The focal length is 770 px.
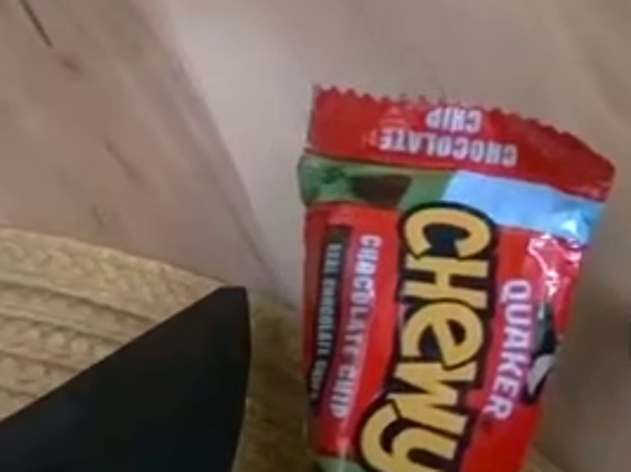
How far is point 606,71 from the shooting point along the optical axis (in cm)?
11.8

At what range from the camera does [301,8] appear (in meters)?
0.127

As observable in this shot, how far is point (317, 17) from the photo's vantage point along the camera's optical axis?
12.7 centimetres

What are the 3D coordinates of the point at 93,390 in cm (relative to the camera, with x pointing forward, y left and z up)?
(7.5, 2.1, -1.5)

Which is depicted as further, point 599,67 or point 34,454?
point 599,67

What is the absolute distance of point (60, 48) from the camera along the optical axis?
0.134 m

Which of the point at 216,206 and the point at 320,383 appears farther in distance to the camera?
the point at 216,206

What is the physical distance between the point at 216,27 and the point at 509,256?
0.065m

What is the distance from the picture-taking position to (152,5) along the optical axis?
0.132m

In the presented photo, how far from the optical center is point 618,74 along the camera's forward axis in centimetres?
11.7

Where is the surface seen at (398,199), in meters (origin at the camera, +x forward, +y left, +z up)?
(0.098, -0.011, 0.005)

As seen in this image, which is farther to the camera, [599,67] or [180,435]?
[599,67]

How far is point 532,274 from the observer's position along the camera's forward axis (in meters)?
0.096

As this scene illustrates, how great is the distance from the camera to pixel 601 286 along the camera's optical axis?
114mm

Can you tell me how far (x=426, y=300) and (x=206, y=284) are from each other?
0.041m

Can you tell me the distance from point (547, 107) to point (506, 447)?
54mm

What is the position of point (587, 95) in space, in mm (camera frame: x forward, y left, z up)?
(118, -43, 22)

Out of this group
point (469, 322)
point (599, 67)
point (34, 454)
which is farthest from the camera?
point (599, 67)

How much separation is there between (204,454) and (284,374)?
0.032 meters

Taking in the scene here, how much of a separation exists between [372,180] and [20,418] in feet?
0.164

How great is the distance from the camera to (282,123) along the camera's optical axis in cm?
12.5

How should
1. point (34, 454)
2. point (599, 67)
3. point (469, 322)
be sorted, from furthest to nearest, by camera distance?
1. point (599, 67)
2. point (469, 322)
3. point (34, 454)

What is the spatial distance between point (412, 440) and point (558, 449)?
1.21 inches
